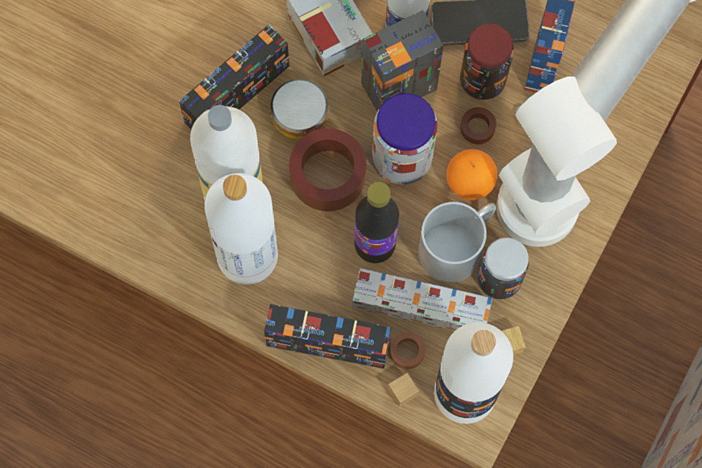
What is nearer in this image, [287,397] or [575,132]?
[575,132]

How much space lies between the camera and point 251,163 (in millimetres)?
2224

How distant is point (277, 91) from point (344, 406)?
0.804 m

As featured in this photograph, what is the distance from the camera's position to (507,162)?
8.010 feet

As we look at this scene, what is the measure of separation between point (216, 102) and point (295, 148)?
0.433 ft

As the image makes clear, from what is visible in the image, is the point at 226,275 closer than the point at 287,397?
Yes

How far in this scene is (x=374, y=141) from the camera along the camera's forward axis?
2353mm

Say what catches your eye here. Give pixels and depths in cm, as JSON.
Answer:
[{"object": "phone", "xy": [475, 14], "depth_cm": 250.2}, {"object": "box", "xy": [549, 44], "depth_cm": 231.9}]

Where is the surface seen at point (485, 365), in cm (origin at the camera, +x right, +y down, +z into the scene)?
(16.7, 16.5, 207.3)

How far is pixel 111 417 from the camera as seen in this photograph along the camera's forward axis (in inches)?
119.16

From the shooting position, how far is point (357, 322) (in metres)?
2.278

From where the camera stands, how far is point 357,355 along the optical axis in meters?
2.297

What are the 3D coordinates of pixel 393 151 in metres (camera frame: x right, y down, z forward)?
(0.058, -0.115, 2.303)

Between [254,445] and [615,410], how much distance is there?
0.663m

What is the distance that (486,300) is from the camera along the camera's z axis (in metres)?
2.338

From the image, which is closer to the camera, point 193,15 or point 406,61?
point 406,61

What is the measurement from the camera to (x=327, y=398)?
304.0 centimetres

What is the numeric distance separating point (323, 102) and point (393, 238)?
0.248 meters
